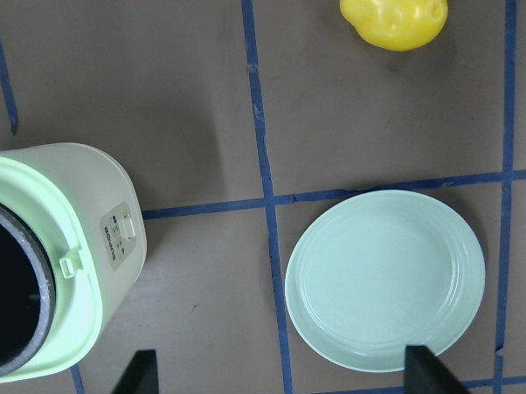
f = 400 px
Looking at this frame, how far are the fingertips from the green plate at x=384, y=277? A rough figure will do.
~30 centimetres
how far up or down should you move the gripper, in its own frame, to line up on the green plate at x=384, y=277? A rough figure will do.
4 centimetres down
